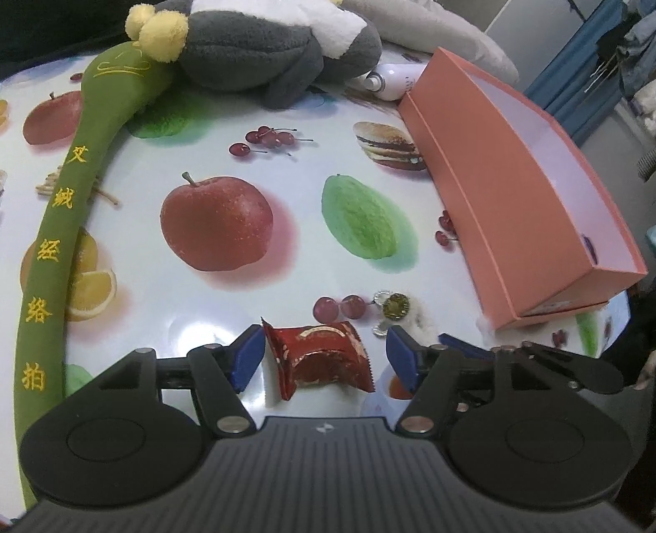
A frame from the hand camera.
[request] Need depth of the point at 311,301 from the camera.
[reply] Looks like 21.3 cm.
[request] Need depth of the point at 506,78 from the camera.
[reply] Looks like 77.3 cm.
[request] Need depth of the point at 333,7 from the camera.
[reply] Looks like 27.9 cm.
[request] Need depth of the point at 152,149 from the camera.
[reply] Looks like 22.4 cm.
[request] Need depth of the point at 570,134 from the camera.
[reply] Looks like 155.9 cm.
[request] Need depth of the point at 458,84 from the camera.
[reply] Looks like 29.9 cm.
